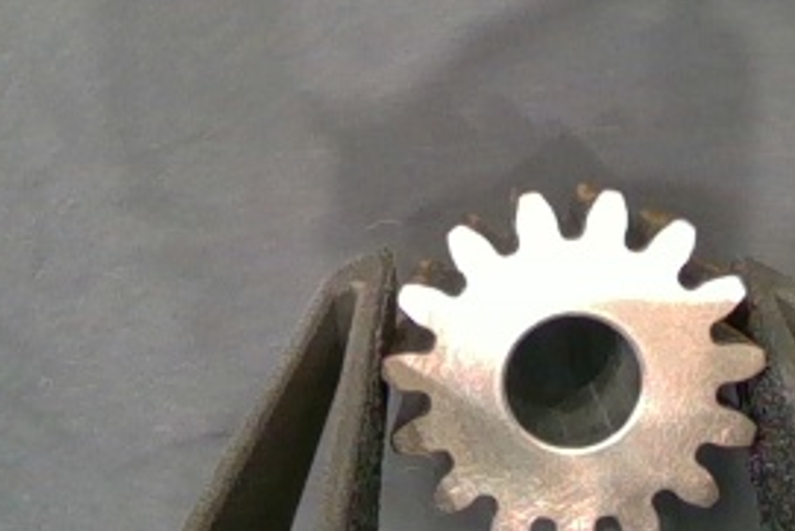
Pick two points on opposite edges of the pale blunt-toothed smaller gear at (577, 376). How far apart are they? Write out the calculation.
Physical span ≈ 3.8 cm
Edge pixels: (466, 227), (661, 488)
Apparent span = √((661 - 466)² + (488 - 227)²) = 326 px
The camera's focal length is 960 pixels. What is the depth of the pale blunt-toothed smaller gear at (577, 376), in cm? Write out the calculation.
Depth = focal length × physical span / apparent span = 960 × 3.8 / 326 = 11.2 cm
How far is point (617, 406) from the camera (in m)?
0.114
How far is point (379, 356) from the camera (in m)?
0.108
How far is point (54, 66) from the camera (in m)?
0.136
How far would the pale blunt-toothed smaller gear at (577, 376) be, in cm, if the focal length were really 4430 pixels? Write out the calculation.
Depth = focal length × physical span / apparent span = 4430 × 3.8 / 326 = 51.6 cm
